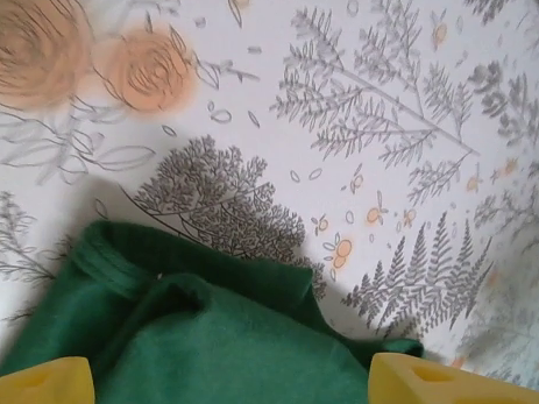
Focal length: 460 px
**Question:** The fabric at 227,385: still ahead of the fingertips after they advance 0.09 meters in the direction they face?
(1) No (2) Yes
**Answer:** 1

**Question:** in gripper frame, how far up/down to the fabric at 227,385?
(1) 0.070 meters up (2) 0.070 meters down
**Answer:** 2

